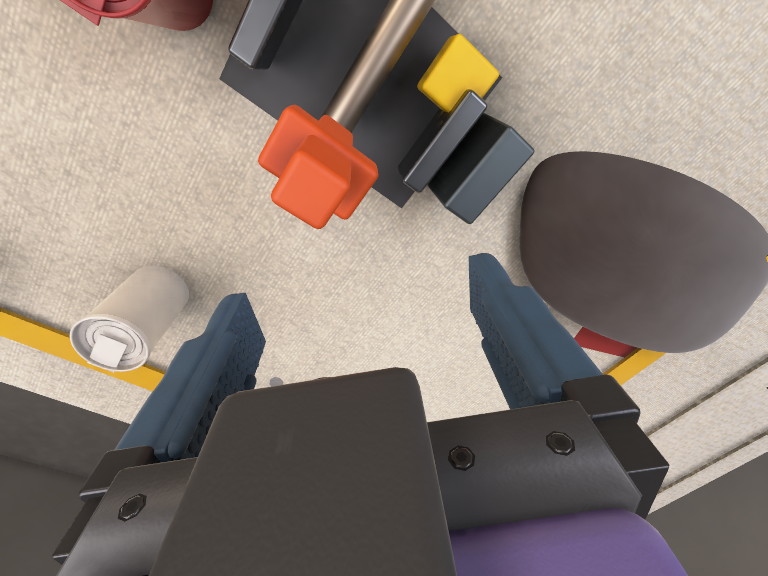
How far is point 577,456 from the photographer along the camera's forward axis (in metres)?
0.061

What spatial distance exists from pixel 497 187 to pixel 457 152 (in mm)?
29

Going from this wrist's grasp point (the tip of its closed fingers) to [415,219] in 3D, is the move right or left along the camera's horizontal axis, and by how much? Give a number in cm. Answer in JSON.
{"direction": "right", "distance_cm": 2.9}

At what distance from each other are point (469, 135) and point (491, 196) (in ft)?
0.111

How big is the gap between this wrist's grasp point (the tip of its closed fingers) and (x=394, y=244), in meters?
0.083

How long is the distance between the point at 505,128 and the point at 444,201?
41mm

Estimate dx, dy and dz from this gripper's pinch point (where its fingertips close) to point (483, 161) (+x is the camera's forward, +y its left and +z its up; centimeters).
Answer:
(0.4, -5.5, 6.3)

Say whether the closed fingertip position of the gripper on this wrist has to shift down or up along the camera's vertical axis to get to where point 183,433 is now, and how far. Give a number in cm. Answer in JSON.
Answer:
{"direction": "down", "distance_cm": 3.2}

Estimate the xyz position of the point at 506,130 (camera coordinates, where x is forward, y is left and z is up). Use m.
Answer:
(0.157, -0.054, 0.069)

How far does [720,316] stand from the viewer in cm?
26.2

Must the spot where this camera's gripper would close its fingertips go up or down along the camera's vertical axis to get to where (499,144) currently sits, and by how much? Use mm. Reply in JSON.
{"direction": "up", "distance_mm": 69}

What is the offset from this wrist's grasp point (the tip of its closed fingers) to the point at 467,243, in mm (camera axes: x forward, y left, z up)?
(76, -65, 35)

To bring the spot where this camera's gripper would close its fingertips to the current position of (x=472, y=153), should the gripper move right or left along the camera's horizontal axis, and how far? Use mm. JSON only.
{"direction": "right", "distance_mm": 52}

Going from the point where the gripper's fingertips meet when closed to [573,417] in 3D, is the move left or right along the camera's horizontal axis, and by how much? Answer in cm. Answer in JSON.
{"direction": "right", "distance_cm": 4.6}

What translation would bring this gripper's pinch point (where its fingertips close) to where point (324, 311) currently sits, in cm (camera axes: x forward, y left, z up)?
(9.7, 3.3, -1.1)

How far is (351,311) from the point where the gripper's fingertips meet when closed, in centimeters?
10.0

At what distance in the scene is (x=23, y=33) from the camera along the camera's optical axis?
164 millimetres

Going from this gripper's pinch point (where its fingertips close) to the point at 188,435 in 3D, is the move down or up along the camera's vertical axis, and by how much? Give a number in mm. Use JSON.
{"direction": "down", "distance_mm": 33}

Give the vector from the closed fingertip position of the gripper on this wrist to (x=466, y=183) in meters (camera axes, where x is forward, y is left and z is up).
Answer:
(0.009, -0.048, 0.054)

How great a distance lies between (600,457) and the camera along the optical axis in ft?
0.198
